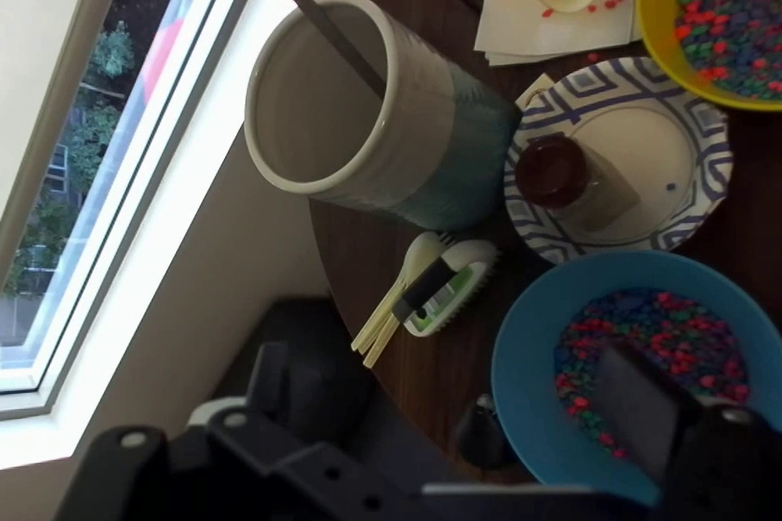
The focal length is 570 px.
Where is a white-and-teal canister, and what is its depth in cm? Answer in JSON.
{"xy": [412, 132], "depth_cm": 35.5}
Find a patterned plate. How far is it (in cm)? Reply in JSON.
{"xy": [714, 159], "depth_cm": 36.2}
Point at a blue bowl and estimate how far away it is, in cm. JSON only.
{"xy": [530, 366], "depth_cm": 42.9}
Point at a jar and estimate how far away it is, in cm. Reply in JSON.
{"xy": [552, 172], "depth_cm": 35.0}
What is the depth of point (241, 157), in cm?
109.3
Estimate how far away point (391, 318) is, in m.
0.544
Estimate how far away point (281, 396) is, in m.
0.130
